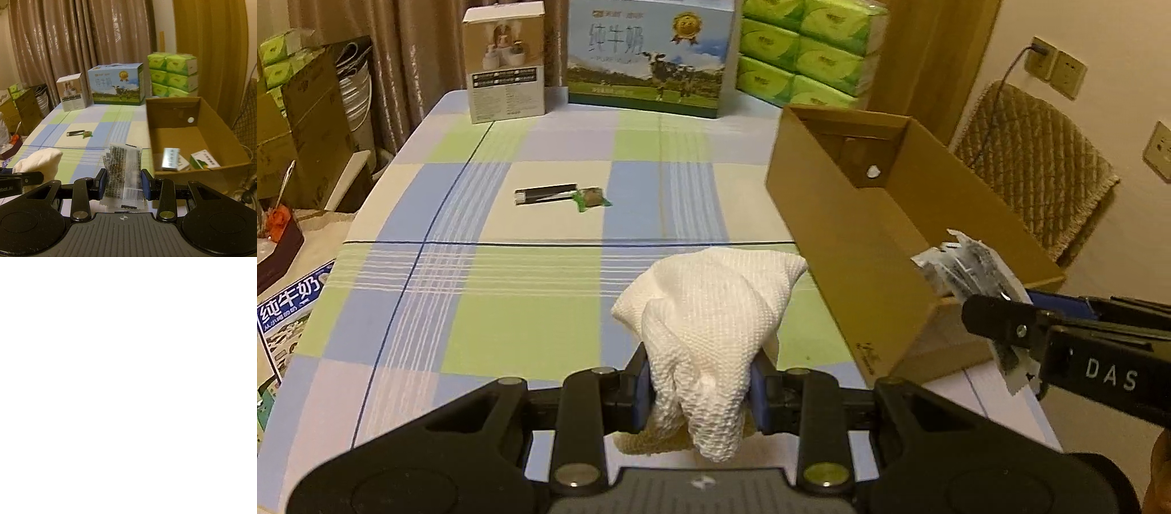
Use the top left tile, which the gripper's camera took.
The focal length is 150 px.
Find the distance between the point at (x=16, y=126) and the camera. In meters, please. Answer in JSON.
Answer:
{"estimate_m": 1.12}
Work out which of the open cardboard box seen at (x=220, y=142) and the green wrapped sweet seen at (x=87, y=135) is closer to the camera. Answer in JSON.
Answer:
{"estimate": "open cardboard box"}
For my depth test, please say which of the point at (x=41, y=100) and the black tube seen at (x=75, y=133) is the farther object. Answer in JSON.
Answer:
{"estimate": "point at (x=41, y=100)"}
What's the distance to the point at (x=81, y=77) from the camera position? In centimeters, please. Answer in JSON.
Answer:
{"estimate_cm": 75}
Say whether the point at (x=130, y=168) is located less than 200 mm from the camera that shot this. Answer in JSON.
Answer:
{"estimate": true}
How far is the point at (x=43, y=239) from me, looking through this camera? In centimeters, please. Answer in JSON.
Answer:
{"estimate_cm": 3}
